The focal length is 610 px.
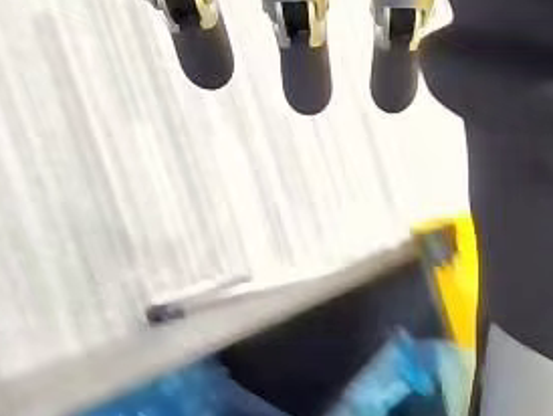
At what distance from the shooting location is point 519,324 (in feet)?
0.249

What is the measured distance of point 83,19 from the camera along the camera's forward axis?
64.2 cm

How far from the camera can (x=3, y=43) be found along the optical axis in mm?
592

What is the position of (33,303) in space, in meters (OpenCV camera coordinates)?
(-0.191, 0.078, 0.571)

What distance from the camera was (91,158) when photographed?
0.622 meters

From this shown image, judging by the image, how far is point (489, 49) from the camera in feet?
0.196

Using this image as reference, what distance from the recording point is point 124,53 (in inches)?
26.02

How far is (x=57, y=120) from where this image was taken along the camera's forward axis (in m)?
0.609

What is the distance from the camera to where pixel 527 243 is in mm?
68

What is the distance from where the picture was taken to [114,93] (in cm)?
64.7
